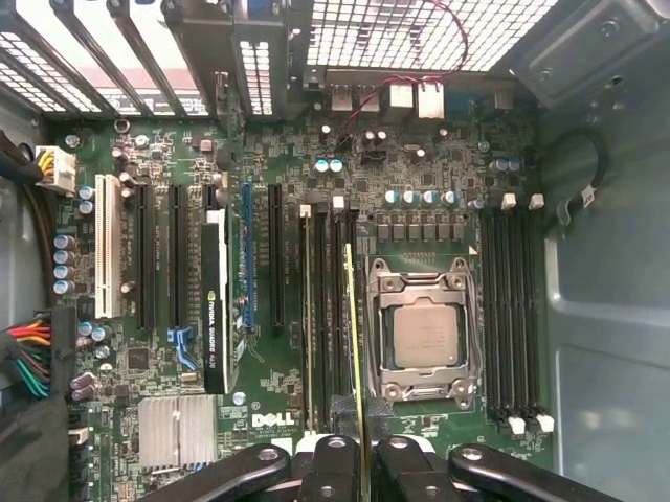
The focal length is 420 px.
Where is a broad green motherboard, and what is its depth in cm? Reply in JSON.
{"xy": [236, 219], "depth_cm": 21.1}
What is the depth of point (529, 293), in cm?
28.6
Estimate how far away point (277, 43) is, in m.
0.180
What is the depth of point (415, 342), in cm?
27.0
